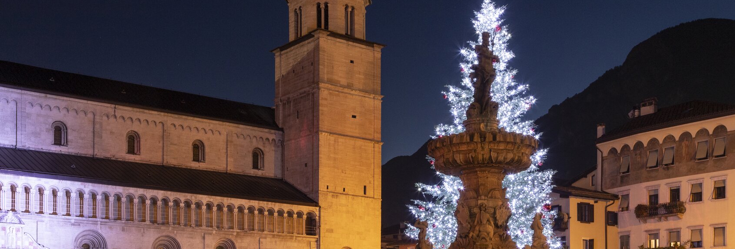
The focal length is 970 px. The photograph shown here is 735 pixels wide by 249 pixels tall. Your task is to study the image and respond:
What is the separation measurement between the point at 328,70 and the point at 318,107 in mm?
2332

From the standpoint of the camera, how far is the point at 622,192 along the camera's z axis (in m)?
48.3

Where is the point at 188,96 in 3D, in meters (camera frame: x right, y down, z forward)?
(-10.22, -1.59, 55.31)

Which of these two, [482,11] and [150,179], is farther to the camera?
[150,179]

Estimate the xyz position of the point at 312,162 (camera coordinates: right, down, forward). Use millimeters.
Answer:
(-2973, 2036, 52717)

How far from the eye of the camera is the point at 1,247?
1583 inches

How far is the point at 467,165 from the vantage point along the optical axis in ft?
70.3

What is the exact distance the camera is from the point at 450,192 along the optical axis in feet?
115

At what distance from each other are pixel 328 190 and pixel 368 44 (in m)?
9.18

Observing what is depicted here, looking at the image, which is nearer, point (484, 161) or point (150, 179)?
point (484, 161)

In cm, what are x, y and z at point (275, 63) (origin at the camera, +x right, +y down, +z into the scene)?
(-541, -362, 5715)

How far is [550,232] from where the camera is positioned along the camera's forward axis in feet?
113

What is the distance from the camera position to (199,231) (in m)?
47.6

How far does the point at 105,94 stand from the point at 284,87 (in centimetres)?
1056

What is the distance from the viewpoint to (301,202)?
5115cm

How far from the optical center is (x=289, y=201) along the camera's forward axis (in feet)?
167

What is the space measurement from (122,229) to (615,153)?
24583 mm

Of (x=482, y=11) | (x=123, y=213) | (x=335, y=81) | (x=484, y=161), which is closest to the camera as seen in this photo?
(x=484, y=161)

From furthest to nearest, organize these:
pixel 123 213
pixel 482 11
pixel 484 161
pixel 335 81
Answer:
pixel 335 81 → pixel 123 213 → pixel 482 11 → pixel 484 161

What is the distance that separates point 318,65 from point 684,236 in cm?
2105

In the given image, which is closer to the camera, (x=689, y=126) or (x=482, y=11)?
(x=482, y=11)

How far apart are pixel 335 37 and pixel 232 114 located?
7474mm

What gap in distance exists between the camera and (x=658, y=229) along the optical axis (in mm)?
45810
